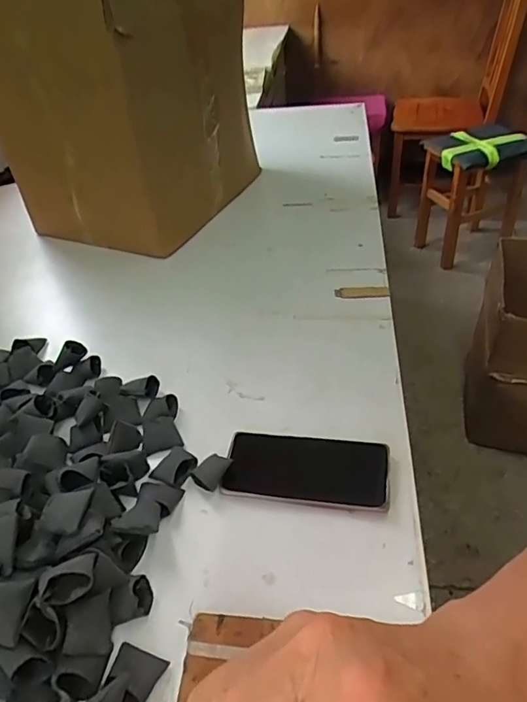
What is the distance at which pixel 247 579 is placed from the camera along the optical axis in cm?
44.3

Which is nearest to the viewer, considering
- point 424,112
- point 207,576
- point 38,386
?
point 207,576

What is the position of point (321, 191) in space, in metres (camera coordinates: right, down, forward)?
(0.114, -0.315, 1.012)

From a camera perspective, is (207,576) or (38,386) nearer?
(207,576)

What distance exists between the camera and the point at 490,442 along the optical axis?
5.474 ft

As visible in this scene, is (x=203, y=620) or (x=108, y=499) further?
(x=108, y=499)

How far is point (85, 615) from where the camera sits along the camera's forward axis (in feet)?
1.30

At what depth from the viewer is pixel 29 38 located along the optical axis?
666mm

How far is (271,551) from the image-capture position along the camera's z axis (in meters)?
0.46

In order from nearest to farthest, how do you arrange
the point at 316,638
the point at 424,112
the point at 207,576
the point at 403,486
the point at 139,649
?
the point at 316,638, the point at 139,649, the point at 207,576, the point at 403,486, the point at 424,112

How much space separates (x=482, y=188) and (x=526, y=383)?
1111 mm

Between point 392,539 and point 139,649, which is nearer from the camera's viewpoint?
point 139,649

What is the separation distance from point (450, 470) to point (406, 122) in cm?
147.2

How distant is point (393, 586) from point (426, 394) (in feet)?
3.85

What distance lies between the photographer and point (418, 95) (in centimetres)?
208.3

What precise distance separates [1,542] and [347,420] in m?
0.35

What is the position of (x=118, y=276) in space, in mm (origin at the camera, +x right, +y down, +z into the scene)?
(-249, -127, 879)

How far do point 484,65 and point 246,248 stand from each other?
165.2 centimetres

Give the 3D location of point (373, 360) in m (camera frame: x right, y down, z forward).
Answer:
(0.138, 0.012, 0.643)

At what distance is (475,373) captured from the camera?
151.7cm

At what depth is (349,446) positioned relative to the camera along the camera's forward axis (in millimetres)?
528

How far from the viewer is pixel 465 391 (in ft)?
5.13

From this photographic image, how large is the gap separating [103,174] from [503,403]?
131.5cm
